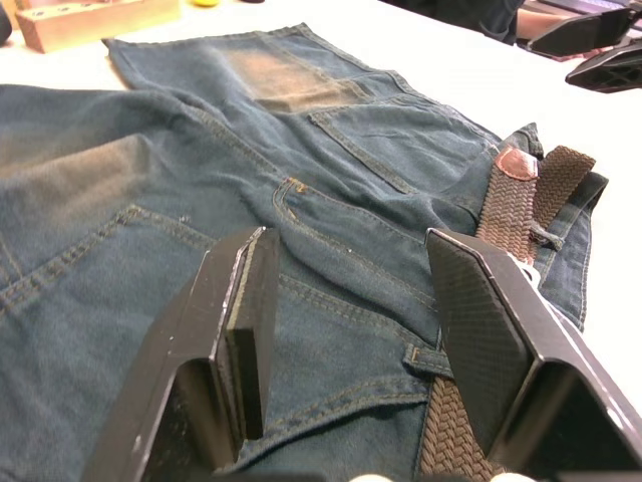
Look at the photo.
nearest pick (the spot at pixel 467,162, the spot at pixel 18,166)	The spot at pixel 18,166.
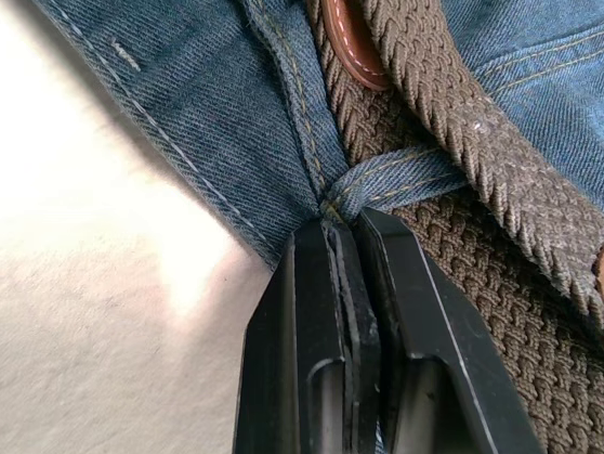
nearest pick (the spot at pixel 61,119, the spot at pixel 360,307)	The spot at pixel 360,307.
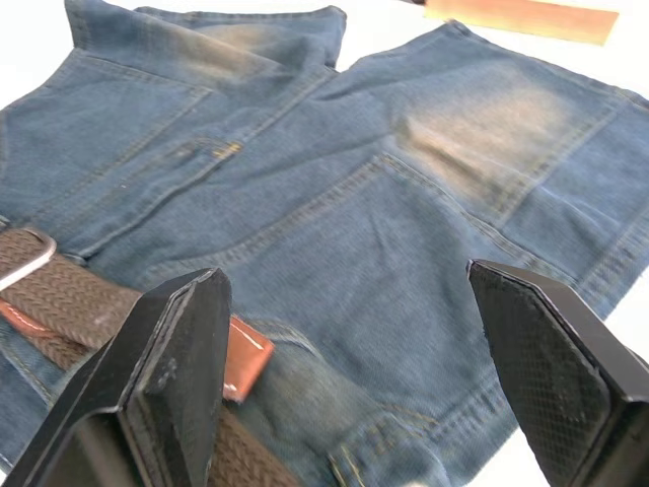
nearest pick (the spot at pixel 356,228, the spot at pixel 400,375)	The spot at pixel 400,375.
